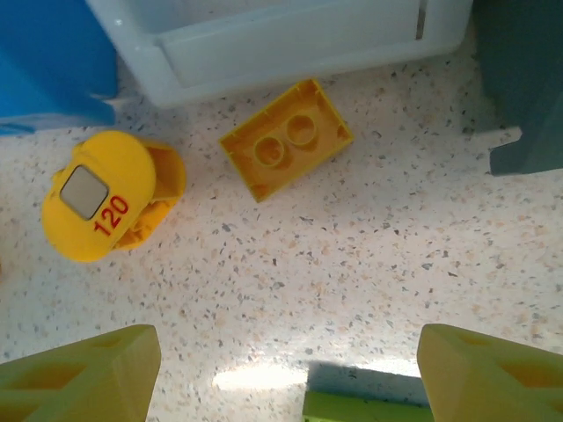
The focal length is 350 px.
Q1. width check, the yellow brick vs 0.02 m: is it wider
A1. yep

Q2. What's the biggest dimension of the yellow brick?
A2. about 0.047 m

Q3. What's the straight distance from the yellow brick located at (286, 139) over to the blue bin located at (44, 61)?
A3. about 0.090 m

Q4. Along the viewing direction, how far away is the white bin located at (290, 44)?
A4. about 0.124 m

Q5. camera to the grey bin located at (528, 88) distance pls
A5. about 0.106 m

